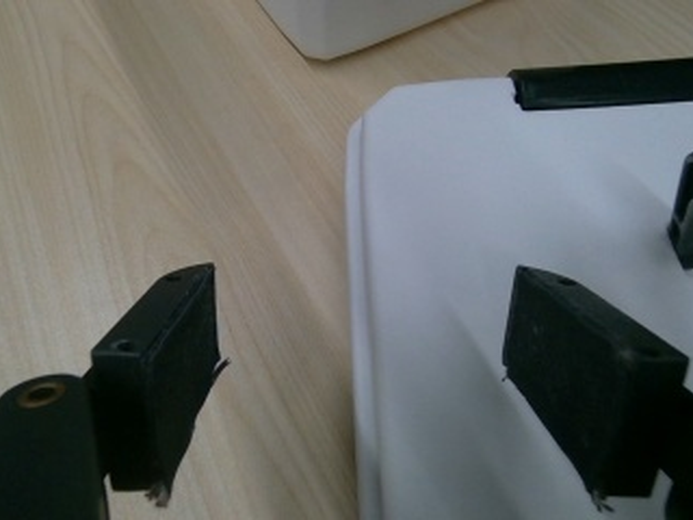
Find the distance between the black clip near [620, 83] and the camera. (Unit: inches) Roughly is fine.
Depth: 6 in.
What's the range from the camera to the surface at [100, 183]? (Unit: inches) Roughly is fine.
Roughly 7 in.
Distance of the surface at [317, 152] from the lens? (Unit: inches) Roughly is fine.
Around 7 in.
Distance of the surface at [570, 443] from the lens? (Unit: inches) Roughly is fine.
Depth: 3 in.
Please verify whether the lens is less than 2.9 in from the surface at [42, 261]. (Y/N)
N
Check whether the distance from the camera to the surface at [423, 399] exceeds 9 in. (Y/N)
N
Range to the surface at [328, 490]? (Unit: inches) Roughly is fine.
Close to 5 in.
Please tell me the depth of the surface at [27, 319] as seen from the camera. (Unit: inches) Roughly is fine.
The camera is 6 in from the surface at [27, 319].
